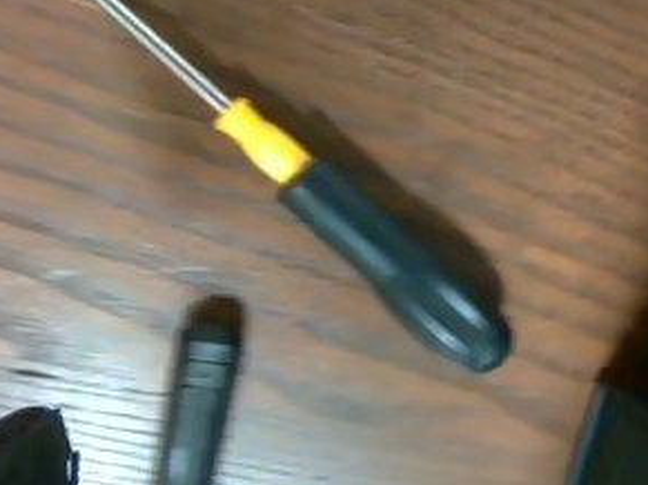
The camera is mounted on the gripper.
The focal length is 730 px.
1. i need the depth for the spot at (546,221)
Maybe 20.9 cm.
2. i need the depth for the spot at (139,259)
Maybe 19.9 cm.
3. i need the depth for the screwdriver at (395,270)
Maybe 18.9 cm.
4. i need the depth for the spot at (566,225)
Maybe 21.0 cm.
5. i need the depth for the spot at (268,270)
Maybe 20.3 cm.
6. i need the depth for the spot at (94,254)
Maybe 19.8 cm.
